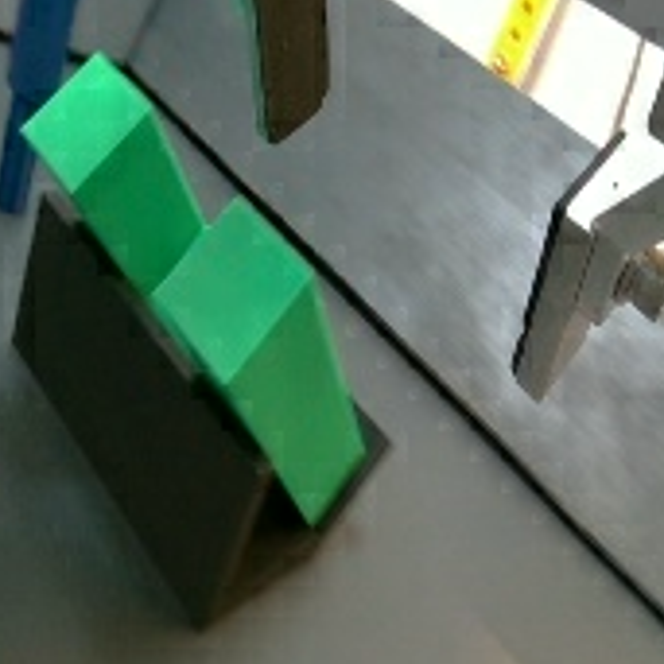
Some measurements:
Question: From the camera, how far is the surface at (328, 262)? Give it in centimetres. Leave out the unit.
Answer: 44.0

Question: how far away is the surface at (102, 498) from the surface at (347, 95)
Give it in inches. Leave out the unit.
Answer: 14.2

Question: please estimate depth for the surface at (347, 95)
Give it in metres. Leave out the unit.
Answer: 0.500

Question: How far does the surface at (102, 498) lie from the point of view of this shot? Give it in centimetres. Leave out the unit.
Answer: 20.6

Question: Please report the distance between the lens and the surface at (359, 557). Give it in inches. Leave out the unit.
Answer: 9.6

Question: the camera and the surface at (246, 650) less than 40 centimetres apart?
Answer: Yes

